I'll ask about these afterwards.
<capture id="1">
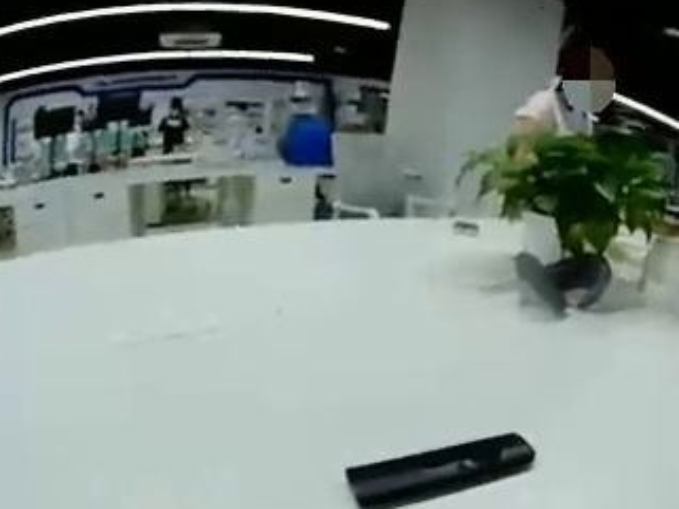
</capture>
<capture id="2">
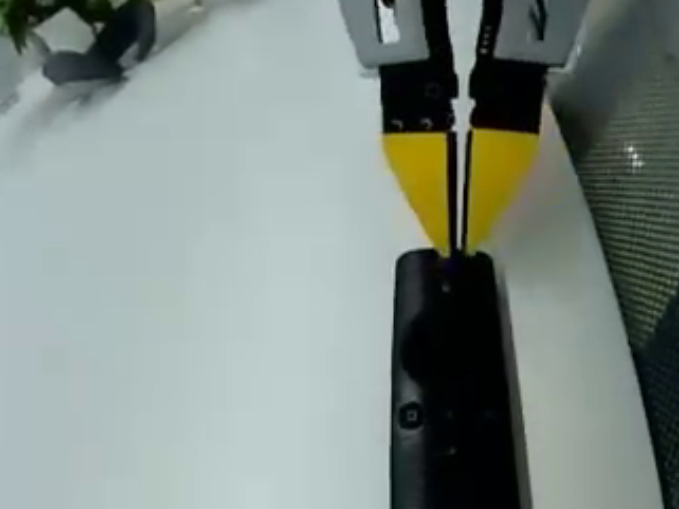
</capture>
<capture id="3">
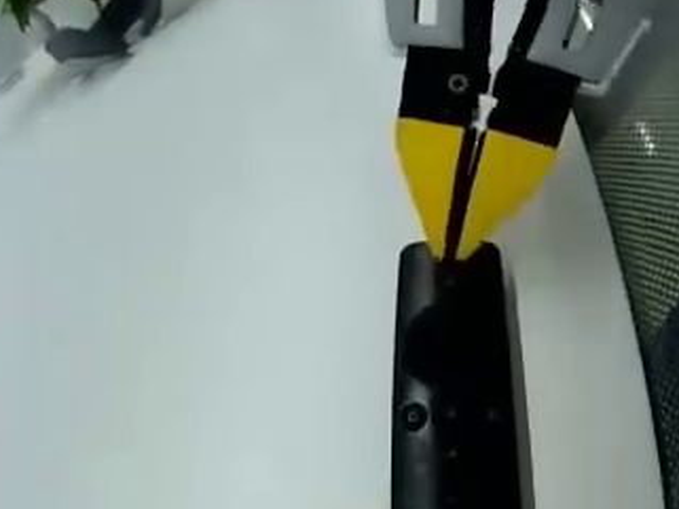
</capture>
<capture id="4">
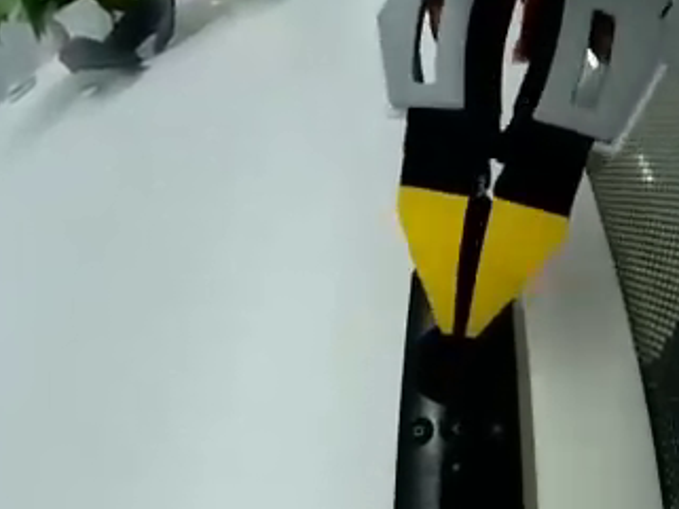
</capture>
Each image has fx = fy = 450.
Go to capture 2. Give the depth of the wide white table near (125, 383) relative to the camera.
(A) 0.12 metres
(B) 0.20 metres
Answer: (B) 0.20 metres
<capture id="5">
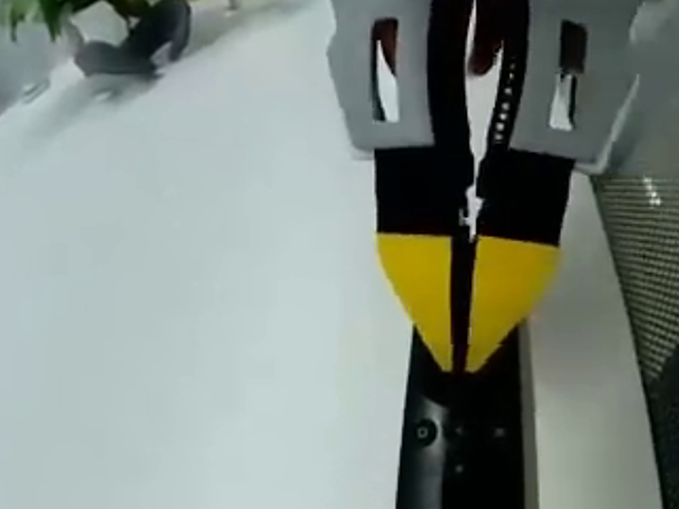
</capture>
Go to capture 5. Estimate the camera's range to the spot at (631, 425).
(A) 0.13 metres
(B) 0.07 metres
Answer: (A) 0.13 metres
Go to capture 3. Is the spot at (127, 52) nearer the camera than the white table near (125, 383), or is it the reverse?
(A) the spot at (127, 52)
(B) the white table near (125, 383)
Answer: (B) the white table near (125, 383)
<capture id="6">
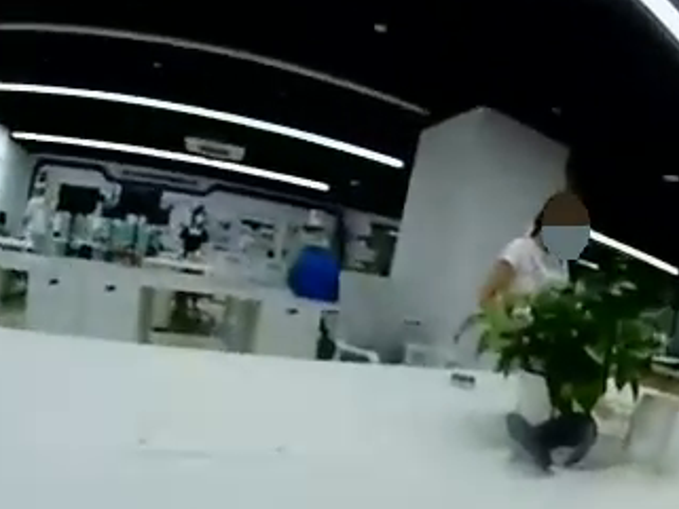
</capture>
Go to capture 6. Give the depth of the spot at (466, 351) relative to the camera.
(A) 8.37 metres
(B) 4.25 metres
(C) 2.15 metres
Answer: (C) 2.15 metres
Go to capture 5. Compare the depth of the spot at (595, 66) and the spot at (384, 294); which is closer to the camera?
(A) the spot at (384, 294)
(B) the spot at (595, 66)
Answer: (B) the spot at (595, 66)
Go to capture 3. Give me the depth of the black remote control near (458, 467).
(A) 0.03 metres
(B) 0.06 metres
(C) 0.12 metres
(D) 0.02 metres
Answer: (C) 0.12 metres
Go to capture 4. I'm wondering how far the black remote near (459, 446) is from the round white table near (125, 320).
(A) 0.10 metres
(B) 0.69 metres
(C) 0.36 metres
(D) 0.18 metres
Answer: (D) 0.18 metres
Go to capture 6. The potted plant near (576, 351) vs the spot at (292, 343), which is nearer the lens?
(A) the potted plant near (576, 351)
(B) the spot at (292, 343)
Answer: (A) the potted plant near (576, 351)
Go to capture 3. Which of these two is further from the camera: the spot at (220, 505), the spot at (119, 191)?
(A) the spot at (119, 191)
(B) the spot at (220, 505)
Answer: (A) the spot at (119, 191)
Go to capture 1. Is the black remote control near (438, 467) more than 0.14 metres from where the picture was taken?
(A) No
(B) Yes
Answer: (B) Yes
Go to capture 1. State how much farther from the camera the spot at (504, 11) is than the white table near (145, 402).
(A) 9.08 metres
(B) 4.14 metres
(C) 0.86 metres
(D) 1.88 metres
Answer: (D) 1.88 metres
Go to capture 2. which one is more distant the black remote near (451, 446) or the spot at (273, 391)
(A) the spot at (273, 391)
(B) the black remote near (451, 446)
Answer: (A) the spot at (273, 391)
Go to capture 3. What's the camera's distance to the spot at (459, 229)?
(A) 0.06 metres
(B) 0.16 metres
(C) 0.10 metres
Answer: (B) 0.16 metres
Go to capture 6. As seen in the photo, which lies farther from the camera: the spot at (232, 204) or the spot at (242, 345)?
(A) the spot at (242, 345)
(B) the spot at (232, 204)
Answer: (B) the spot at (232, 204)
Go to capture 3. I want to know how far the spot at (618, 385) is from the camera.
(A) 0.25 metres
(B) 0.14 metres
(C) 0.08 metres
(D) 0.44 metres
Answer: (B) 0.14 metres
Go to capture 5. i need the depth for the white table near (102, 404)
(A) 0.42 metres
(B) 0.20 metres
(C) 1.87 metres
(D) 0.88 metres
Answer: (B) 0.20 metres
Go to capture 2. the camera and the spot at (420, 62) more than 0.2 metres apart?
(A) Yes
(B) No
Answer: (B) No
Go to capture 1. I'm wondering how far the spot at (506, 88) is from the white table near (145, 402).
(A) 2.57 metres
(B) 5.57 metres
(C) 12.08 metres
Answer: (A) 2.57 metres
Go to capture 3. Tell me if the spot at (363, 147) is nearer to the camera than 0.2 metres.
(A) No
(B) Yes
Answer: (A) No
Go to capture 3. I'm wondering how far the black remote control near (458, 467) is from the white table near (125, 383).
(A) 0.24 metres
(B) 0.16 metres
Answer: (B) 0.16 metres
